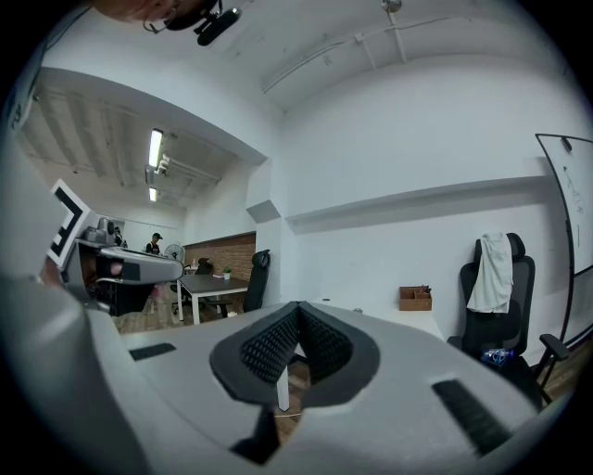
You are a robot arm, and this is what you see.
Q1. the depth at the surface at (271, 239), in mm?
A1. Roughly 1388 millimeters.

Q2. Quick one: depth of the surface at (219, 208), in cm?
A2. Roughly 261.5 centimeters.

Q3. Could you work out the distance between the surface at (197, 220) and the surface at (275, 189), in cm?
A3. Roughly 348.9 centimeters.

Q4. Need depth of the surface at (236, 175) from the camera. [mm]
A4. Roughly 2375 millimeters.

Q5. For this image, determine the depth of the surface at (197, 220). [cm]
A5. Roughly 356.6 centimeters.

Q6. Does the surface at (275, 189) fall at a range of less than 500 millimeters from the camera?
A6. No.

